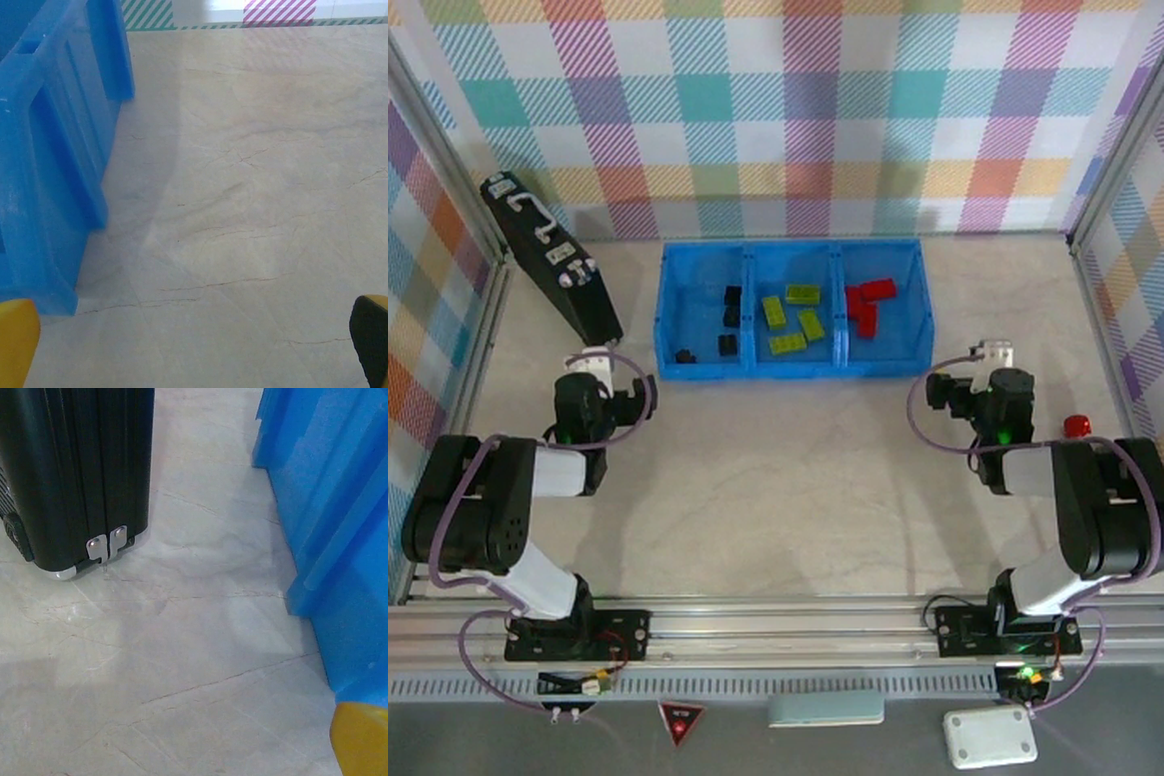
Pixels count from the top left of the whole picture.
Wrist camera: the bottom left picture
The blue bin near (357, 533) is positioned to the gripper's right.
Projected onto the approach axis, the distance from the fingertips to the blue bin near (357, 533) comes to 2 inches.
